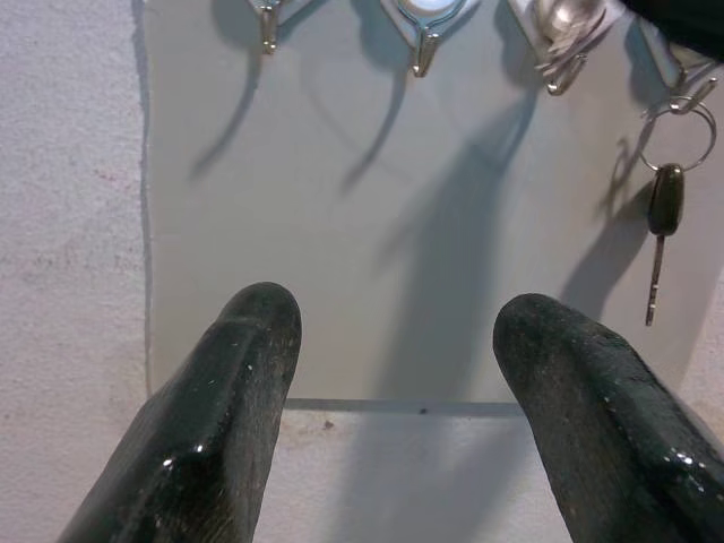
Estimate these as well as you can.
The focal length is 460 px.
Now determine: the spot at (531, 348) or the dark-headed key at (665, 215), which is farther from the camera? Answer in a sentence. Between the dark-headed key at (665, 215) and the spot at (531, 348), the one that lies farther from the camera is the dark-headed key at (665, 215).
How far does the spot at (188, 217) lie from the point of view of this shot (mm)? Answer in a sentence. In camera coordinates, the spot at (188, 217) has a depth of 217 mm.
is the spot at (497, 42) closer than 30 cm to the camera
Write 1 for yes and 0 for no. 1
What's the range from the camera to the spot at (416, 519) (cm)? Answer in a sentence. The spot at (416, 519) appears at a camera distance of 30 cm.
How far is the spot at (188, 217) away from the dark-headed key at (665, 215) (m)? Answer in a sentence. The segment joining the spot at (188, 217) and the dark-headed key at (665, 215) has a length of 0.22 m.
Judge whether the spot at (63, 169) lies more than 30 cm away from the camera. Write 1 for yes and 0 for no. 0
